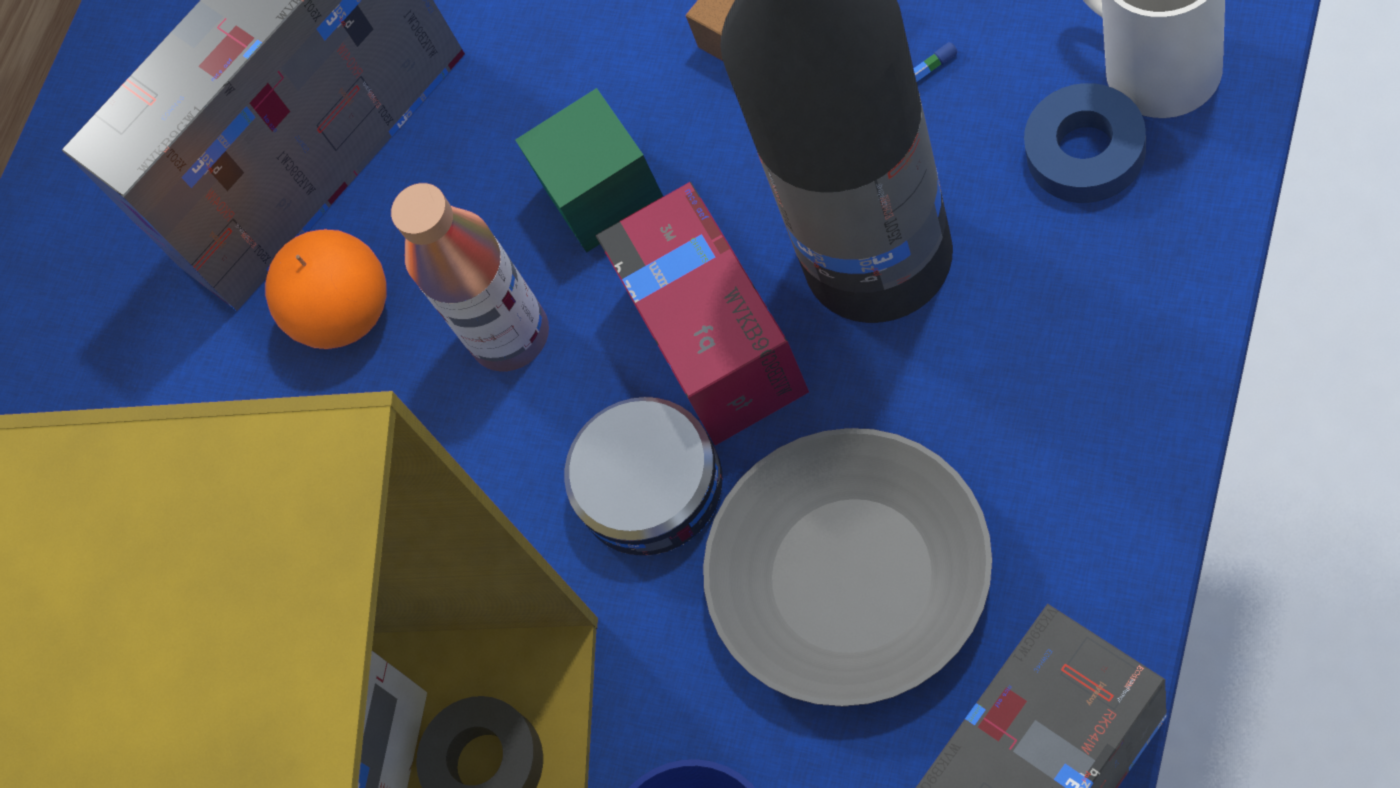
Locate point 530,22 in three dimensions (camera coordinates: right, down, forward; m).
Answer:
(-0.109, -0.239, 1.272)

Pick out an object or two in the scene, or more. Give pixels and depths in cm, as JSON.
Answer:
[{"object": "can", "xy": [643, 476], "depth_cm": 108.9}]

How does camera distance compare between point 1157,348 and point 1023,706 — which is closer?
point 1023,706

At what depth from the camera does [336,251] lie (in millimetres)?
1161

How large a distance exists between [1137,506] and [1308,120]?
1195 millimetres

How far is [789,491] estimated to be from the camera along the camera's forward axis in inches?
42.98

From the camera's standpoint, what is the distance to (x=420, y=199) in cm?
104.6

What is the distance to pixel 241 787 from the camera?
2.490 ft

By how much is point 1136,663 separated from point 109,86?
791 millimetres

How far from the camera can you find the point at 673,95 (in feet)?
4.02

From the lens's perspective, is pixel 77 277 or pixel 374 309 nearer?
pixel 374 309

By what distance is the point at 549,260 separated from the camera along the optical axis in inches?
47.19

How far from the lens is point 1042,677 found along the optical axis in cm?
95.6

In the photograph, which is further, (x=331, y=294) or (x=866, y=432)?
(x=331, y=294)

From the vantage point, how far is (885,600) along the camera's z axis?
1.06 metres

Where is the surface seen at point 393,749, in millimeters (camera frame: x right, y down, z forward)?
(-164, 190, 1056)

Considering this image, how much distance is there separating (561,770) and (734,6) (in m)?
0.42

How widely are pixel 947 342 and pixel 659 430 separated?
0.17m
